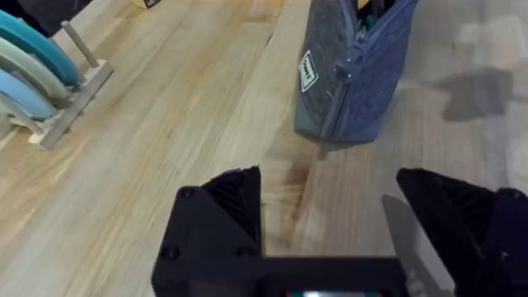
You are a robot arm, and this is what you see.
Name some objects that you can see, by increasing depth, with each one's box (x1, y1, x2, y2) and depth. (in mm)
gray fabric pencil case: [295, 0, 417, 143], 212 mm
cream plate: [0, 37, 68, 100], 258 mm
blue plate: [0, 10, 78, 86], 261 mm
blue plate: [0, 69, 54, 120], 278 mm

